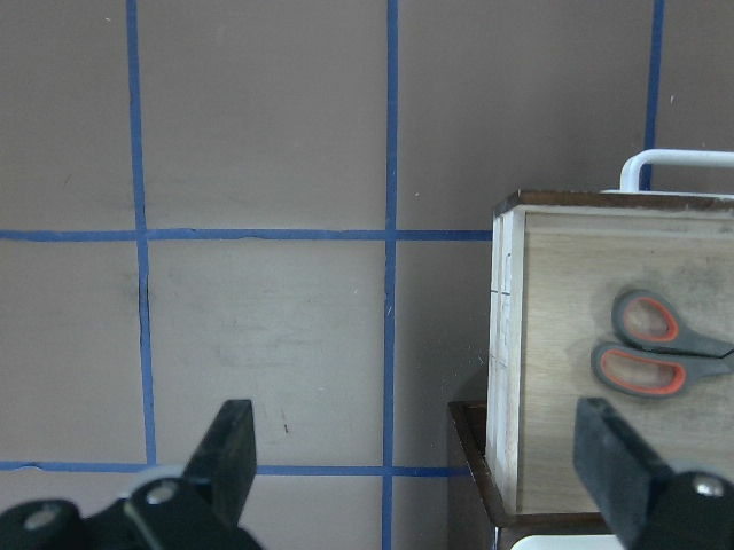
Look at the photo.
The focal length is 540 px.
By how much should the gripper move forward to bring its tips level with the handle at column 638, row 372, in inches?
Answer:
9.1 in.
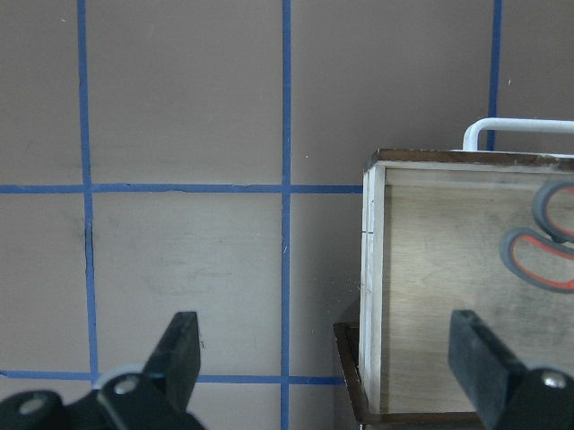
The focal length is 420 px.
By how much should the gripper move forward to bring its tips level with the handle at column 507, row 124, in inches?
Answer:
8.8 in.
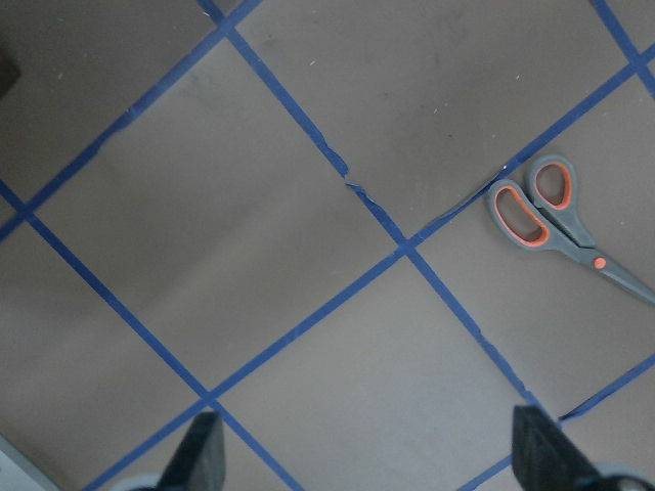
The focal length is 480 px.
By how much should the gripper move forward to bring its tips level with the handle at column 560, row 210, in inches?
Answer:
10.1 in.
